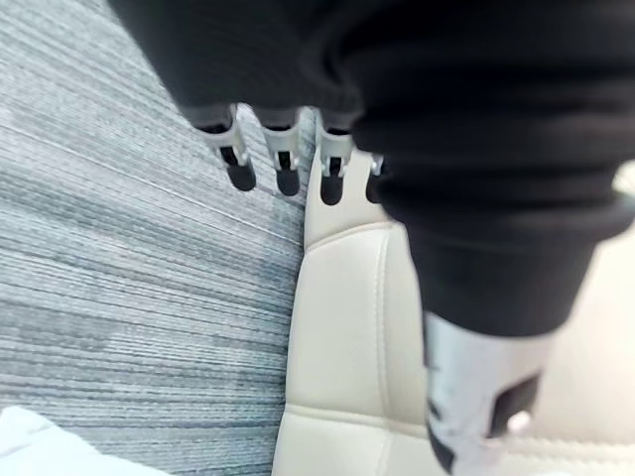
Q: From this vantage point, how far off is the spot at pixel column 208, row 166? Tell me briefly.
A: Roughly 37.0 cm.
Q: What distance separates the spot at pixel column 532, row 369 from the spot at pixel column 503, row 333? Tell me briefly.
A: Roughly 1.3 cm.
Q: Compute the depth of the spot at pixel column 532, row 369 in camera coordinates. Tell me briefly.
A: Maybe 6.7 cm.
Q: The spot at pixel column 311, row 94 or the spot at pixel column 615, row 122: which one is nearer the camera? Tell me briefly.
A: The spot at pixel column 615, row 122, I think.
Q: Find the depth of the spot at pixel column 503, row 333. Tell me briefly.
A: 6.3 cm from the camera.
